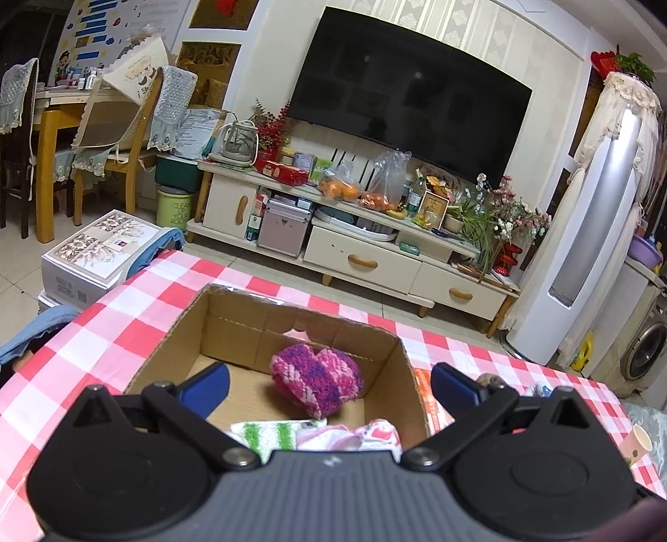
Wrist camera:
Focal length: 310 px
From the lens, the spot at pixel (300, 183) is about 128 centimetres away.
